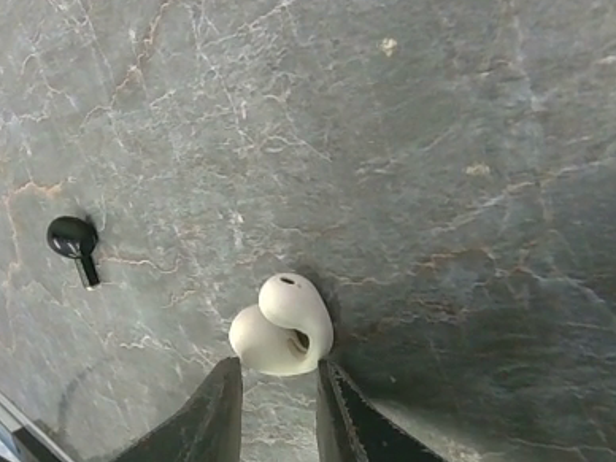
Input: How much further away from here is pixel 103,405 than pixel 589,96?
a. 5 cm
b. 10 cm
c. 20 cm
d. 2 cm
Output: c.
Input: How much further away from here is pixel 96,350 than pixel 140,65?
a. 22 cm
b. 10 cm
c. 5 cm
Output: b.
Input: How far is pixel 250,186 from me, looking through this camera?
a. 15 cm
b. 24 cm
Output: a.
